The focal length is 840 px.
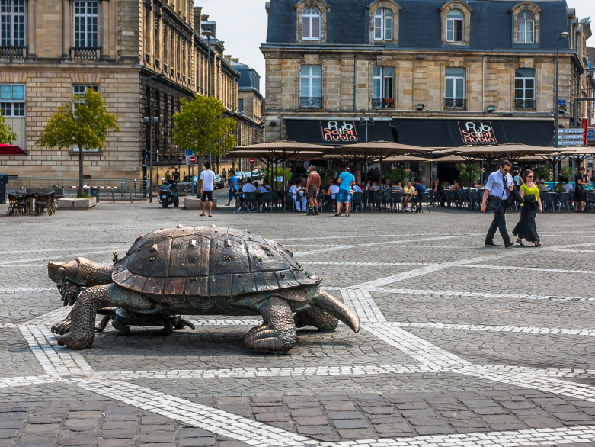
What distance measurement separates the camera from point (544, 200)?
31324mm

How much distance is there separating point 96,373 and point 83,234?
13.9 m

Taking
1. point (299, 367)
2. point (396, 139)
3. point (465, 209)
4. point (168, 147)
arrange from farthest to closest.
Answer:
point (168, 147)
point (396, 139)
point (465, 209)
point (299, 367)

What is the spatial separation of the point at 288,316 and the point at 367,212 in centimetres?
2462

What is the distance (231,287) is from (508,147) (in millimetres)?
28524

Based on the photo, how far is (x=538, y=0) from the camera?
157 ft

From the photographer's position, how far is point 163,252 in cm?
707

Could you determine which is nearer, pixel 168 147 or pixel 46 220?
pixel 46 220

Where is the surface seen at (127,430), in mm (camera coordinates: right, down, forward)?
(-966, 1176, 4844)

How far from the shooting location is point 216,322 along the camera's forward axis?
334 inches

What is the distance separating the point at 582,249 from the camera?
1626cm

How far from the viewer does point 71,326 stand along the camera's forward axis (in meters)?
7.07

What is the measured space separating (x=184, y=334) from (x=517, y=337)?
3.03 meters

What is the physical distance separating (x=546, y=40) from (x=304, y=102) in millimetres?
14196

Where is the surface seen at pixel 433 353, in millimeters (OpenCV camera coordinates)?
(1118, 1064, 6925)

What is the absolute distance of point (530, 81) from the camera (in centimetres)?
4714

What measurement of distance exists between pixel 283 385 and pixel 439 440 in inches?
58.7

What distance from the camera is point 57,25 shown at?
48.4 m

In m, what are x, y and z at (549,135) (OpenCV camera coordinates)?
(14.14, -4.94, 47.01)

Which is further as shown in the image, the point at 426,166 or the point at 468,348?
the point at 426,166

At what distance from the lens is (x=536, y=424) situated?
496cm

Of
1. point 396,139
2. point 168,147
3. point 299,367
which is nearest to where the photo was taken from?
point 299,367
